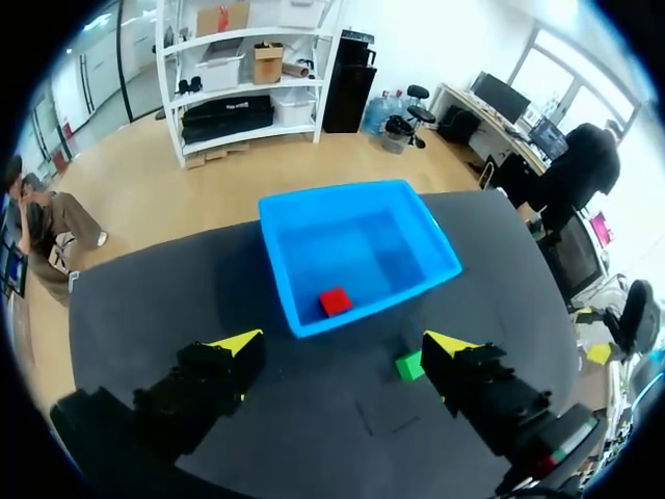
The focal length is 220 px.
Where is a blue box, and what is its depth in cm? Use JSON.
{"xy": [368, 238], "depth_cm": 33.5}
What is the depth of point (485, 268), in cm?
37.0
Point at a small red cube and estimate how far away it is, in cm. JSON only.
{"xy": [336, 301], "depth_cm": 24.3}
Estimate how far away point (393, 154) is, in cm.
176.1
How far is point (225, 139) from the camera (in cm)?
125.1
